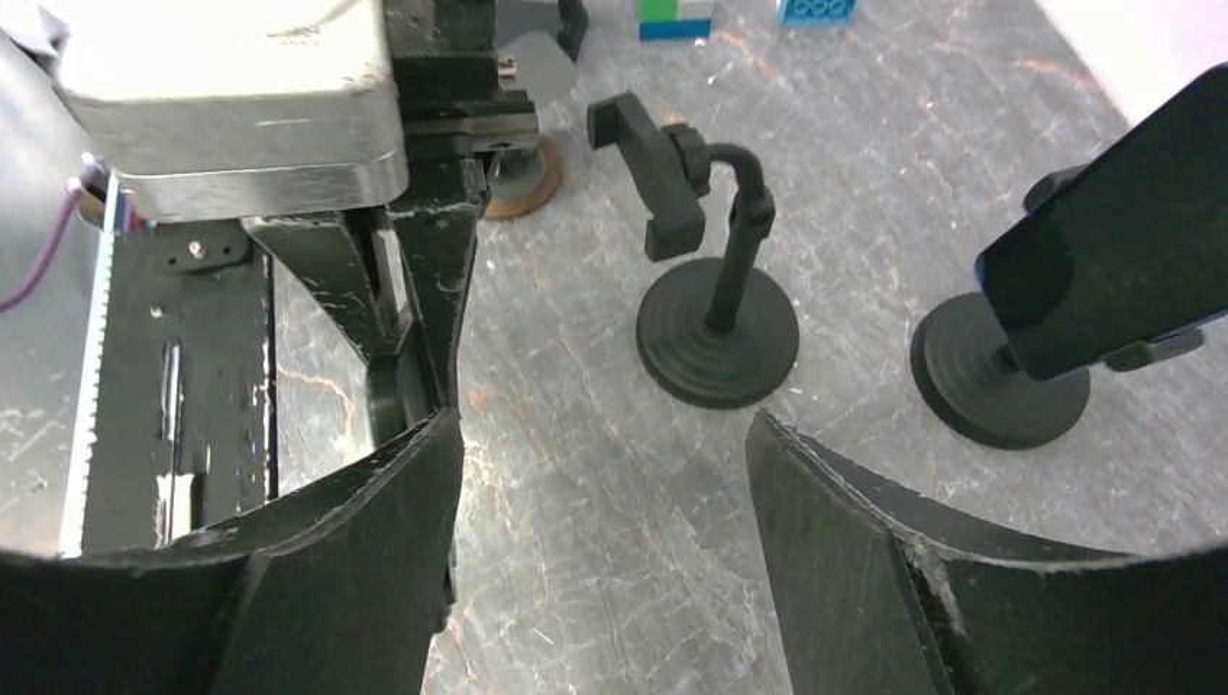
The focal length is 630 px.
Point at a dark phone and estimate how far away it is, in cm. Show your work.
Position in the image: (1102, 275)
Edges: (1085, 168), (1207, 321)
Span in pixels = sqrt((1207 - 1085)^2 + (321 - 168)^2) = 196 px
Actual span ≈ 7.0 cm
Depth = focal length * actual span / span in pixels = 630 * 7.0 / 196 = 22.5 cm
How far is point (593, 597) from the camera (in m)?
0.373
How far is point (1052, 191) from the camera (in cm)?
26.1
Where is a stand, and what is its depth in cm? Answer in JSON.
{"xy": [718, 333], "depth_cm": 42.3}
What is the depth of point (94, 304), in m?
0.456
